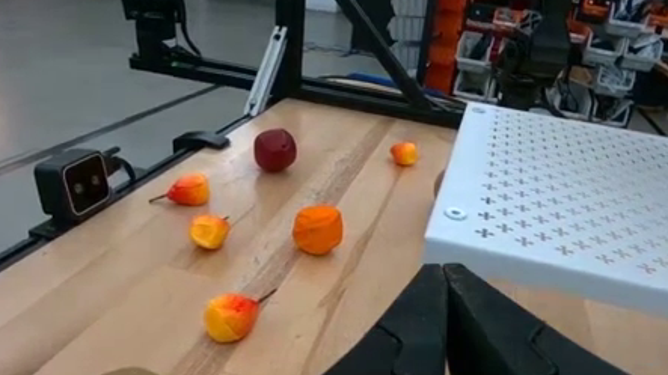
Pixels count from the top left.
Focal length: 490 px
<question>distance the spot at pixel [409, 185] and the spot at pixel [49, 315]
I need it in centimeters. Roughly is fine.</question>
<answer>36 cm</answer>
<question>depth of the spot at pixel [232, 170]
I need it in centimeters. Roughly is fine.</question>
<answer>55 cm</answer>
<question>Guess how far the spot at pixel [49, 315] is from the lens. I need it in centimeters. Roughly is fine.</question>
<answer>33 cm</answer>
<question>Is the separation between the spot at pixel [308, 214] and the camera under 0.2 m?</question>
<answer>nope</answer>
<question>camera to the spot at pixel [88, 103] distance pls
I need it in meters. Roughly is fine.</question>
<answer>3.12 m</answer>
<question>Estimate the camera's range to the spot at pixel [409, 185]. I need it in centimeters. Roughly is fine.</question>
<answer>55 cm</answer>
